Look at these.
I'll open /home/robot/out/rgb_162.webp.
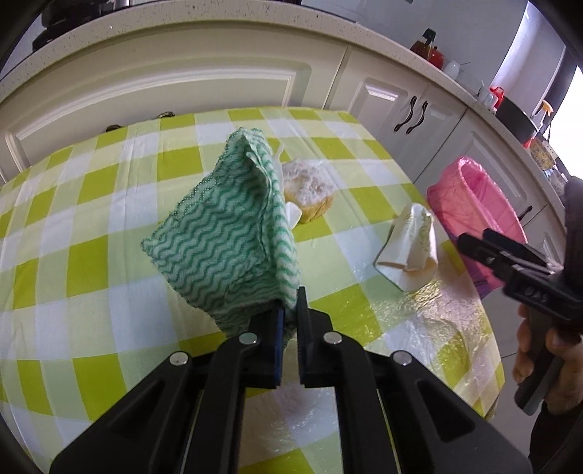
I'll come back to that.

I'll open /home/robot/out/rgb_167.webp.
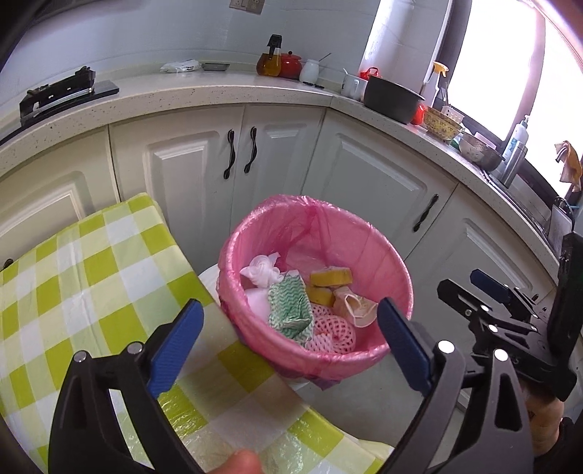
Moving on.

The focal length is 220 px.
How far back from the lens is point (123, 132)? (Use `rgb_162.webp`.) Somewhere near 9.8 inches.
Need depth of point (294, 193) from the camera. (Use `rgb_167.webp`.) Roughly 31.9 inches from the viewpoint.
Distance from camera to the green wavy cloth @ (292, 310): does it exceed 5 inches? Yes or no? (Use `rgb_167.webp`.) yes
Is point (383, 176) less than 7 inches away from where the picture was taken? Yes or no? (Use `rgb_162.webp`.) no
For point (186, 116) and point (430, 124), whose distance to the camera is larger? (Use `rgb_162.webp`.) Point (430, 124), by depth.
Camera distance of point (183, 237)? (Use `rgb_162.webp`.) Close to 4.0 inches.
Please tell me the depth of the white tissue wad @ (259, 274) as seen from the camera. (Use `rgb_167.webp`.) That's 12.3 inches.
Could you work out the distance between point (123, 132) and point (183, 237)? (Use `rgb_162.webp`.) I get 11.9 inches.
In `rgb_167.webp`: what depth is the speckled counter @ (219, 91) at Its depth is about 13.0 inches.
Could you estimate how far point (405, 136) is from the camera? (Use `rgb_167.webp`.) Somewhere near 18.2 inches.
